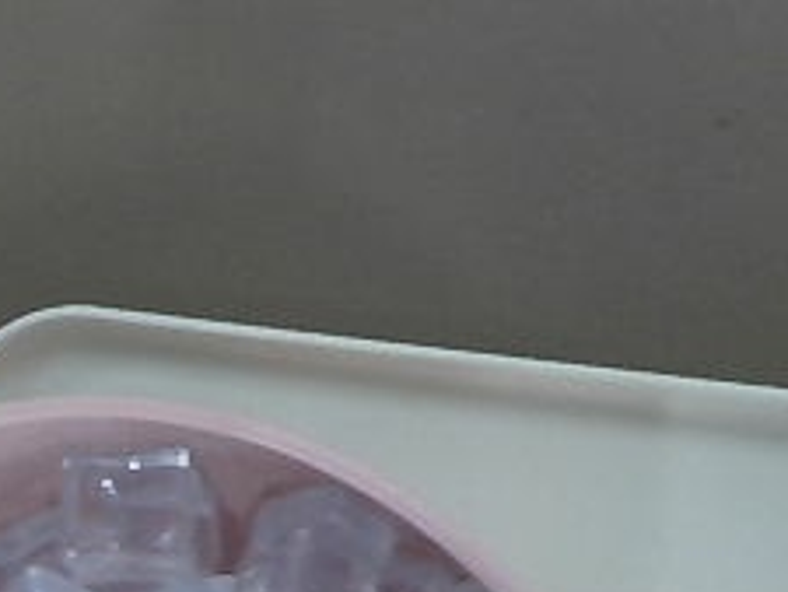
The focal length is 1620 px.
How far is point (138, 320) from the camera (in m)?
0.370
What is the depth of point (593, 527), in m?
0.351
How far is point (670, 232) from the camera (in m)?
0.360
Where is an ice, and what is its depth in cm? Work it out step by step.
Pixel: (316, 548)
Endpoints: (246, 552), (377, 590)
Size in pixels = √((377 - 246)² + (590 - 552)²) = 136 px
Actual size ≈ 2.7 cm
Distance from the camera = focal length · actual size / size in pixels = 1620 · 2.7 / 136 = 32.2 cm
